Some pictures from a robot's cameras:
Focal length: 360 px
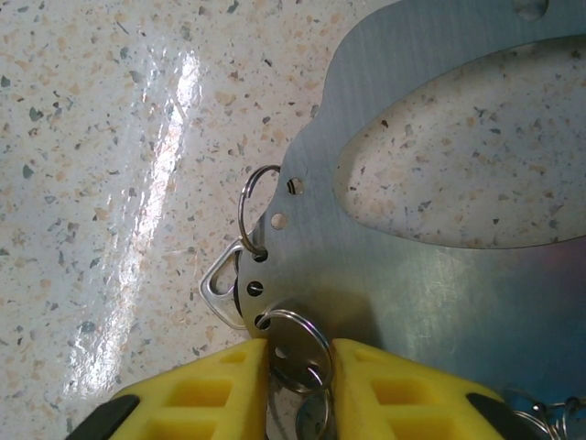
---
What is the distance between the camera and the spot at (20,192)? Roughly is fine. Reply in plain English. That's 10 centimetres.
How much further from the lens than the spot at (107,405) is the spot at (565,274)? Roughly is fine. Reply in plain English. Roughly 3 centimetres farther from the camera.
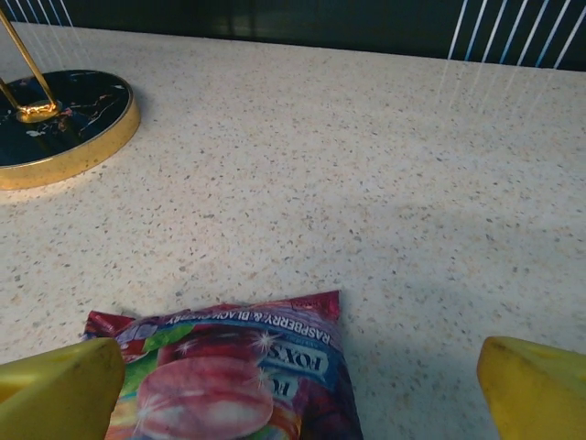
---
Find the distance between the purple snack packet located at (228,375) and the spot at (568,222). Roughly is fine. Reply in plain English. Close to 23 centimetres.
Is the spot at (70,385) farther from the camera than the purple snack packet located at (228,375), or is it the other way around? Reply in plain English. The purple snack packet located at (228,375), I'd say.
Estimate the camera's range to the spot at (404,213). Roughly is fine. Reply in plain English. Roughly 24 centimetres.
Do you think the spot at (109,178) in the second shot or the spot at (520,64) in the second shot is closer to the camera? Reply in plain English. The spot at (109,178) in the second shot, it seems.
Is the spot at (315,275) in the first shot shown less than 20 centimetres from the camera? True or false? true
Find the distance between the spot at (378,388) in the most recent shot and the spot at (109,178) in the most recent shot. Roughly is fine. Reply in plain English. Straight line: 24 centimetres.
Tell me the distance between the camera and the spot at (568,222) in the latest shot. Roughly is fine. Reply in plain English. 23 centimetres, roughly.
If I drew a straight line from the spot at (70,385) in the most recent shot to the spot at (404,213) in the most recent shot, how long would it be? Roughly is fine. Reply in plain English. I'd say 21 centimetres.
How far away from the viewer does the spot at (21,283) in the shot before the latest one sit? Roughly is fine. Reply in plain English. It's roughly 10 centimetres from the lens.
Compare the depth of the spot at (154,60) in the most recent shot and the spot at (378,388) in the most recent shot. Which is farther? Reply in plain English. The spot at (154,60) in the most recent shot is the farther one.
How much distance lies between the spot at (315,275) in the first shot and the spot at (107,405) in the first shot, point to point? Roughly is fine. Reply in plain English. Close to 5 centimetres.
